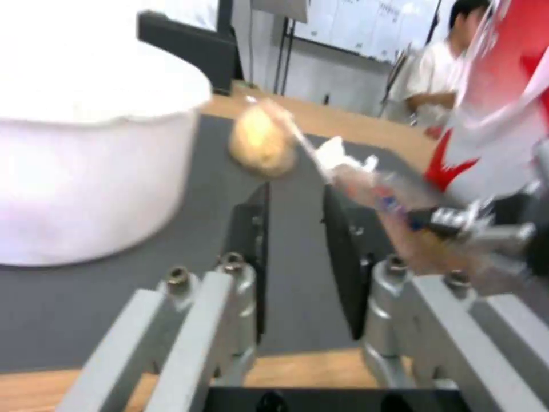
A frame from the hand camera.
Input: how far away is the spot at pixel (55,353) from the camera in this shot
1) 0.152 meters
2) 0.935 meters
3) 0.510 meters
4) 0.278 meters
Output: 1)
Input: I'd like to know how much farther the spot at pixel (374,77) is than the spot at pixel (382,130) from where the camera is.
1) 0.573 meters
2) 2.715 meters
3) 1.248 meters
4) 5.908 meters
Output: 2)
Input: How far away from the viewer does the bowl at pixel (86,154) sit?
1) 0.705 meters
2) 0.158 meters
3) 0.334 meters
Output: 2)
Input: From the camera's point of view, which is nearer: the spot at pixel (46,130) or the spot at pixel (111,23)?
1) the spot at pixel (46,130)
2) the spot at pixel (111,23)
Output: 1)
